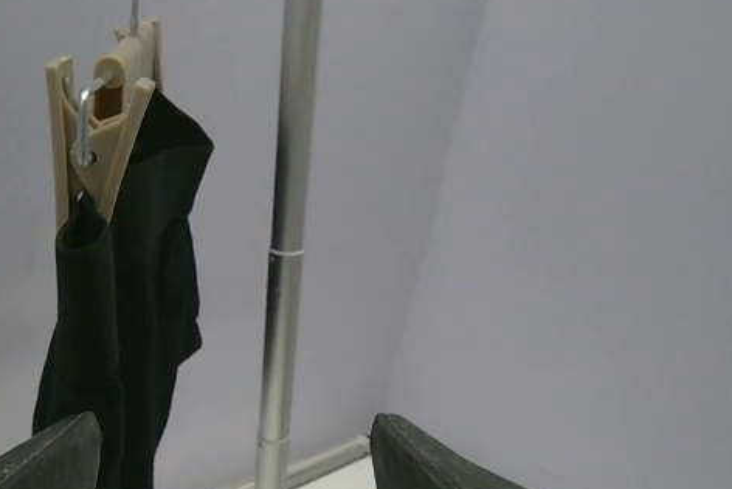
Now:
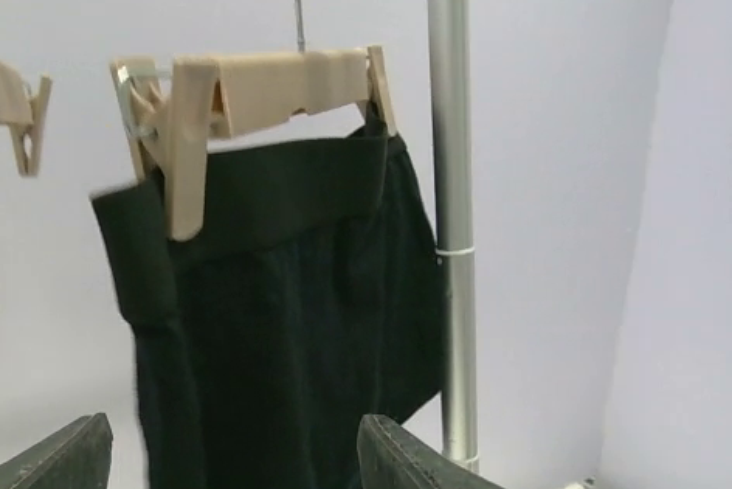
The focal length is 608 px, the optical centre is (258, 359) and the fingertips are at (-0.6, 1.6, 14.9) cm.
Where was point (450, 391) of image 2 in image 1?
[270, 376]
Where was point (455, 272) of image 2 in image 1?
[286, 270]
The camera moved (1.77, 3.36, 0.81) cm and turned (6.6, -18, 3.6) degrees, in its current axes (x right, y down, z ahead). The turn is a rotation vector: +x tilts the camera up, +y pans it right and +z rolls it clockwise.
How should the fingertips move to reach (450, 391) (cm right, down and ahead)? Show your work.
Match in image 1: (270, 376)
Lens distortion: small
Corrected for the turn = (270, 376) rotated by (-6.6, 18, -3.6) degrees = (474, 443)
Parallax in y = 443 − 391 = 52 px
Pixels from centre = 443 − 359 = 84 px
Depth = (focal length × move down − pixels from centre × move ahead) / parallax = (608 × 3.36 − 84 × 0.81) / 52 = (2042.88 − 68.04) / 52 = 1974.84 / 52 = 38.0 cm
Right of the camera = (x − centre x) × depth / focal length = (450 − 258) × 38.0 / 608 = 12.0 cm
Down from the camera = (y − centre y) × depth / focal length = (391 − 359) × 38.0 / 608 = 2.0 cm
From the fingertips = (right, down, depth) − fingertips = (12.0, 2.0, 38.0) − (-0.6, 1.6, 14.9) = (12.6, 0.4, 23.1) cm
Would closing now pinch that exact spot? no
